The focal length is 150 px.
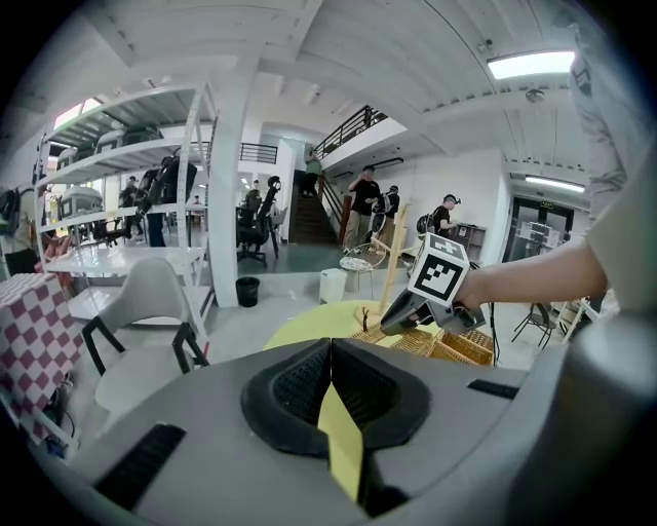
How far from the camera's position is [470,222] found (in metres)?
2.19

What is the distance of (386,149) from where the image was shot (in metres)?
3.10

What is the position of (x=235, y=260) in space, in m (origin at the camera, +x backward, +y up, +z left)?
(-1.490, 0.014, 0.979)

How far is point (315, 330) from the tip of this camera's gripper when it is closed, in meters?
0.32

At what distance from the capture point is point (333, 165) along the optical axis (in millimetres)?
4282

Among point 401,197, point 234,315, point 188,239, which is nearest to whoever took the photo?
point 234,315

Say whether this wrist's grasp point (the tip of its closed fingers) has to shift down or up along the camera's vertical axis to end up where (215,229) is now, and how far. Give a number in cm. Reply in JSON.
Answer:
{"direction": "up", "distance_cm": 34.5}

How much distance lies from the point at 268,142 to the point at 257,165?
5.140ft

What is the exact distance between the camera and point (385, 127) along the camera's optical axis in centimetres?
224.2

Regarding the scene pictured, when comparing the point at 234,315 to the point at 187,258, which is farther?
the point at 234,315

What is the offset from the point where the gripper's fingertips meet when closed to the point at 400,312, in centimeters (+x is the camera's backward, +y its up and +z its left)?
(-13.6, -3.5, -11.7)

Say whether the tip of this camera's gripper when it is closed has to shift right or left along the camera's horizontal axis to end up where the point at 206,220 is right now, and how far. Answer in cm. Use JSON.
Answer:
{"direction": "left", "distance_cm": 110.9}

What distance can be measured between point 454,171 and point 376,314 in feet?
11.59

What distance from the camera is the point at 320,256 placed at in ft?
8.82

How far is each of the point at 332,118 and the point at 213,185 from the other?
21.702ft

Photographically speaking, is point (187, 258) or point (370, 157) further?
point (370, 157)

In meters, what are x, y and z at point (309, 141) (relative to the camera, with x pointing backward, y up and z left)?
(-6.547, 6.011, 0.946)

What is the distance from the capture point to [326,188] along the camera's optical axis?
4738 millimetres

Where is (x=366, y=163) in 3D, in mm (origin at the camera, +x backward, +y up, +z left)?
(-4109, 2929, -1149)

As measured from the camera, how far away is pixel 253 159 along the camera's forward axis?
5.24 m

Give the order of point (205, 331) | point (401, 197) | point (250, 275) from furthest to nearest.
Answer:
1. point (401, 197)
2. point (250, 275)
3. point (205, 331)

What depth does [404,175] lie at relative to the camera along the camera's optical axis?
3.30 meters

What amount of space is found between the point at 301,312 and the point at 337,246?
2.35 meters

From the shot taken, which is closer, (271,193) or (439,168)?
(271,193)

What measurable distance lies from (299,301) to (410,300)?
167.8 centimetres

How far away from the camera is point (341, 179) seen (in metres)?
5.50

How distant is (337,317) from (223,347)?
1.12 m
